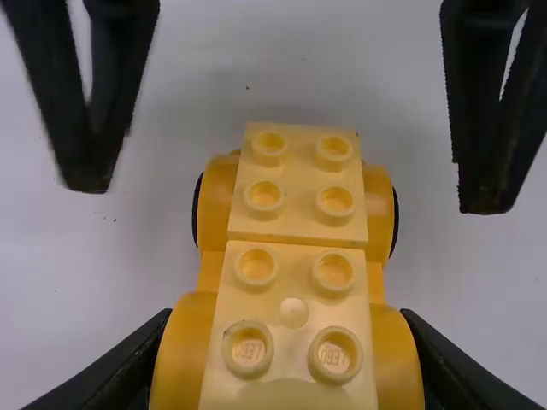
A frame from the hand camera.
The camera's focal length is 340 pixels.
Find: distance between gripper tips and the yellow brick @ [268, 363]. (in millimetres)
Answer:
36 millimetres
